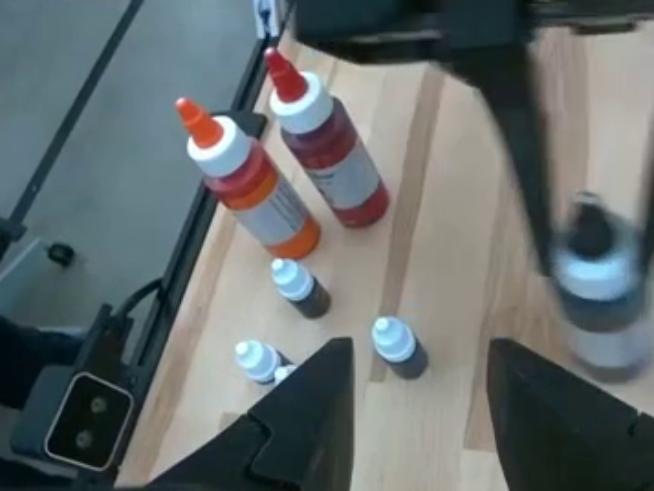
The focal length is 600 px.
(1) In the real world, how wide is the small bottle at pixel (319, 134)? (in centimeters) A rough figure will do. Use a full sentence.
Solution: Measured across, the small bottle at pixel (319, 134) comes to 3 centimeters.
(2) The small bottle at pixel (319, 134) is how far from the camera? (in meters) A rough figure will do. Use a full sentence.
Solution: Measured from the camera, the small bottle at pixel (319, 134) is 0.29 meters away.
